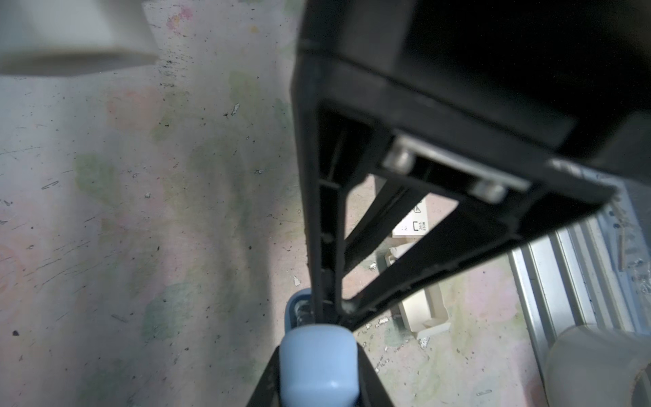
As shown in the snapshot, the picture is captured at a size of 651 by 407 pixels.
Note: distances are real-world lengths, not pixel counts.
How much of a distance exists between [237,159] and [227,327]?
0.126 m

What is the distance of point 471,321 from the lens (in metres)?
0.187

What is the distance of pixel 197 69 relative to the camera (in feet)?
0.685

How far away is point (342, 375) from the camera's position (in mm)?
72

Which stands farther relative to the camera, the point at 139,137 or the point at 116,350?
the point at 139,137

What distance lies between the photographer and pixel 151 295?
17.2 cm

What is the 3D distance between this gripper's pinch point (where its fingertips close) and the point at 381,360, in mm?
108

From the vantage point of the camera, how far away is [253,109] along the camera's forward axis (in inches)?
8.08

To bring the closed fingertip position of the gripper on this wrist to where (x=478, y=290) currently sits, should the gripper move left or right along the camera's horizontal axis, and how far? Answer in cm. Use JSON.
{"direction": "right", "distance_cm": 13.8}

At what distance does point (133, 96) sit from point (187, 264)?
0.147 meters

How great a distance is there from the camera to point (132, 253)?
0.580 feet

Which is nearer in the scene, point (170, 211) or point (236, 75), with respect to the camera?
point (170, 211)

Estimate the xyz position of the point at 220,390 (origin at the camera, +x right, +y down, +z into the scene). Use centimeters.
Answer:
(-6.9, 11.3, 16.5)

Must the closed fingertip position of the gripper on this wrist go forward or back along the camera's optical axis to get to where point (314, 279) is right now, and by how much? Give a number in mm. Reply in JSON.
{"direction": "back", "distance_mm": 27}

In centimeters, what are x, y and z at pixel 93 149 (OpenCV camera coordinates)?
(-18.5, -5.7, 18.9)

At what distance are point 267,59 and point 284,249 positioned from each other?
0.552 ft

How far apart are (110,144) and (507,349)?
1.194 feet

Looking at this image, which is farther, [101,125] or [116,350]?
[101,125]

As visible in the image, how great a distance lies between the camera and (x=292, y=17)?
8.89 inches

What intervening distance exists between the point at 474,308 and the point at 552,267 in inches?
3.27

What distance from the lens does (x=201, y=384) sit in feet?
0.539

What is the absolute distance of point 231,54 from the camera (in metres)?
0.214

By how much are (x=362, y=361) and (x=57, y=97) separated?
0.301 meters

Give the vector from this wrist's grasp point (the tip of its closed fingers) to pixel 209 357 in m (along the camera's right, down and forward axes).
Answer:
(-0.078, 0.042, 0.074)

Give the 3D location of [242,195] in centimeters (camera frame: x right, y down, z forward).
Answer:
(-6.2, -2.0, 19.1)
